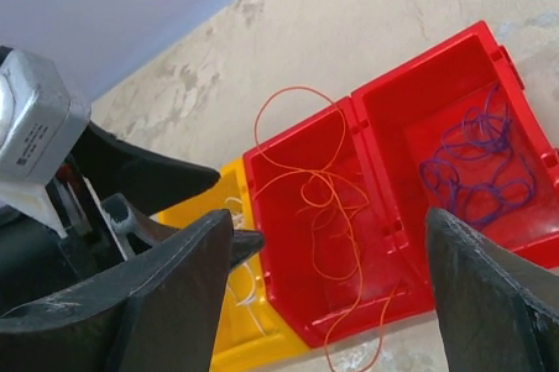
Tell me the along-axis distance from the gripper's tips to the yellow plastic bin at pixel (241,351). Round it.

approximately 7 centimeters

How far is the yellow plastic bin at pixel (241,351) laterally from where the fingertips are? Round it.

left by 8 centimeters

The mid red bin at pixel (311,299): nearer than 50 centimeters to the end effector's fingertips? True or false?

true

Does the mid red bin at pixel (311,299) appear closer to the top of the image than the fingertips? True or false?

false

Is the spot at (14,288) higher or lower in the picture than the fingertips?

lower

